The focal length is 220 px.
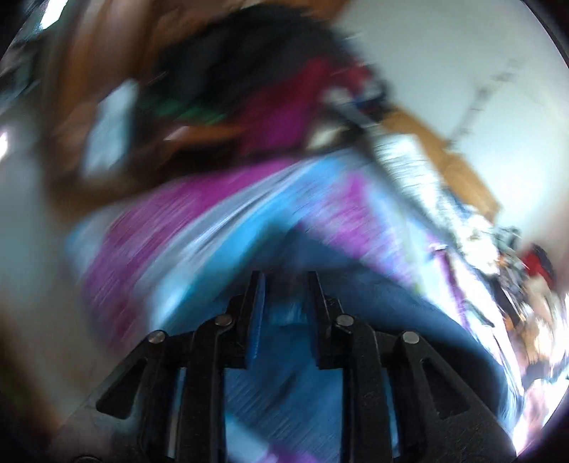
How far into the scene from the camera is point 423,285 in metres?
0.43

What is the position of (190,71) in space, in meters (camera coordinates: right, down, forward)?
(-0.338, -0.576, 0.589)

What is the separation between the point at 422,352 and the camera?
54 millimetres

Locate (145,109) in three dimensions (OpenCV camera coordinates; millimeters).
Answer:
(-508, -445, 597)

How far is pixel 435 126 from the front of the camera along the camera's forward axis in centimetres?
133.6

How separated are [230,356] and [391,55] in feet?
6.96

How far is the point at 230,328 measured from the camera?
0.231 ft

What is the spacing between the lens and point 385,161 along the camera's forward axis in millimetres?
1057

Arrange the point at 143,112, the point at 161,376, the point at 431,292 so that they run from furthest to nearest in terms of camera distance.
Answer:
the point at 143,112 → the point at 431,292 → the point at 161,376

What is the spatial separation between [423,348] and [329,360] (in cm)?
3.3

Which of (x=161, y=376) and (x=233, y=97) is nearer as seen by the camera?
(x=161, y=376)

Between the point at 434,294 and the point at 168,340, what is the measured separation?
560 millimetres

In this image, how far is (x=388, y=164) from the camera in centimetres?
105.1

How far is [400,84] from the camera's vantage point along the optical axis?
4.352 feet

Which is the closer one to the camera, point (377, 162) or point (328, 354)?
point (328, 354)

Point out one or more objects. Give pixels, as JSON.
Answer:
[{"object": "striped bedspread", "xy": [170, 242]}]

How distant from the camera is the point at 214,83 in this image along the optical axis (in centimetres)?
65.2

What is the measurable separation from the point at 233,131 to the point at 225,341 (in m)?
0.77
